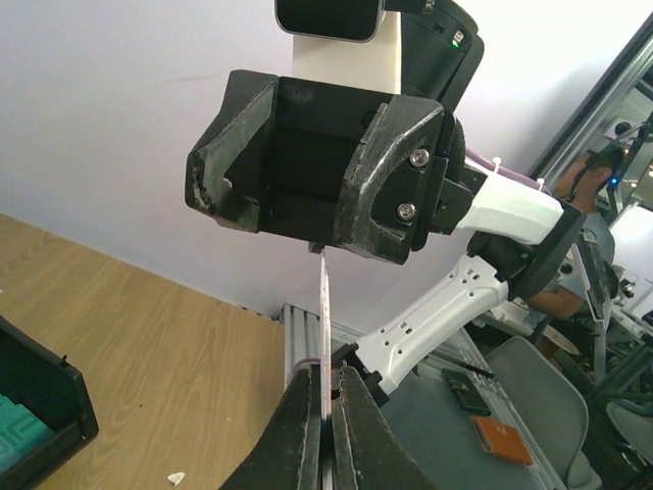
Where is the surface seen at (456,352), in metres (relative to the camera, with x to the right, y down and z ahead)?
(0.337, 0.265, 1.022)

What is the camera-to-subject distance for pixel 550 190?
0.720m

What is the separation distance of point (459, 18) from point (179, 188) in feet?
1.806

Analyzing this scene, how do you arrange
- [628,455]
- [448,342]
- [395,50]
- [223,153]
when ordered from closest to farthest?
1. [223,153]
2. [395,50]
3. [448,342]
4. [628,455]

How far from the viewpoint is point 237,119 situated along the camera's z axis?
0.129 m

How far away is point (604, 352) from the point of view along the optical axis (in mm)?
3059

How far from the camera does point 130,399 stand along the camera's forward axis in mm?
457

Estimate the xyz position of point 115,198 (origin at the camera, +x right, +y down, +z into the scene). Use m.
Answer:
(-0.346, -0.084, 0.657)

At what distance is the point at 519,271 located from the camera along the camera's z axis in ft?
1.523

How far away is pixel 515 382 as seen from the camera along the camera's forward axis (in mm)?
989

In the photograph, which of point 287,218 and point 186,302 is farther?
point 186,302

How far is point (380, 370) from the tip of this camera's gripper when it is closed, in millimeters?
389

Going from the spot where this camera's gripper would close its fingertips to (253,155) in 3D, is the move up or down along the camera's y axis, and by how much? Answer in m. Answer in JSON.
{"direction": "up", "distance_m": 0.072}

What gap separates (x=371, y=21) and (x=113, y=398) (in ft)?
1.531

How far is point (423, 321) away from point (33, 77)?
641mm

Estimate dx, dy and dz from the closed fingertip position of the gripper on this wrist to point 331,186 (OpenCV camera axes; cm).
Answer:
(0.2, -6.2, 8.1)

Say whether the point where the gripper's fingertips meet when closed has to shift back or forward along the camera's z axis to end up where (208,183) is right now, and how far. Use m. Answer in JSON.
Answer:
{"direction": "forward", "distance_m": 0.021}

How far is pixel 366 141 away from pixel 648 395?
11.853 feet

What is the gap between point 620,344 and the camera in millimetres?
3177

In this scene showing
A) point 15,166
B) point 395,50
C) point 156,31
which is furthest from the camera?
point 15,166

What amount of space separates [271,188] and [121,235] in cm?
60.0

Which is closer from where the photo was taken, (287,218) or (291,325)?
(287,218)

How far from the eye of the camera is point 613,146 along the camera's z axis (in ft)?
2.139

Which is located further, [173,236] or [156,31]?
[173,236]

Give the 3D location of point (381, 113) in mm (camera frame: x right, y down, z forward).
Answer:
(19, -46, 136)

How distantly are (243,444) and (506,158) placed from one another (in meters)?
0.632

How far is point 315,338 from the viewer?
0.755 metres
